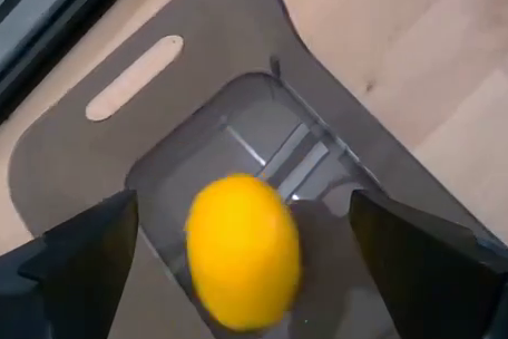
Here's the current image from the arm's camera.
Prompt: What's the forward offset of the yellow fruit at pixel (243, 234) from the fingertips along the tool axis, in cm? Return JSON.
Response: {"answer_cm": 2.6}

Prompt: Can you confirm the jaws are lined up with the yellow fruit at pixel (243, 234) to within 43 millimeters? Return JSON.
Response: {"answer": true}

